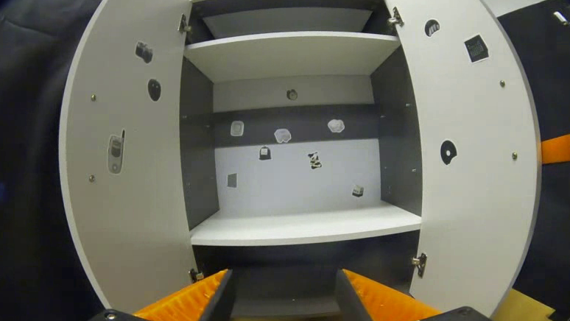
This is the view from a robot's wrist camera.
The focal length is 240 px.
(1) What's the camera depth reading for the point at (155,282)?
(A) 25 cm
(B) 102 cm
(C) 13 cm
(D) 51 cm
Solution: A
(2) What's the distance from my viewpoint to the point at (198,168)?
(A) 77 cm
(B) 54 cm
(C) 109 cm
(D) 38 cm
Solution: B
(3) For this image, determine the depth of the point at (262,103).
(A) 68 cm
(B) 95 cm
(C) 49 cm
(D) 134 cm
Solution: A
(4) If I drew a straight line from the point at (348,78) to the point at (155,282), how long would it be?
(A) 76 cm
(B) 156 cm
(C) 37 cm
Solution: A
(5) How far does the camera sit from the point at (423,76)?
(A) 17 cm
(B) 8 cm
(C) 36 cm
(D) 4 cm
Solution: C
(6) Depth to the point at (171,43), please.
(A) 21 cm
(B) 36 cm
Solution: B
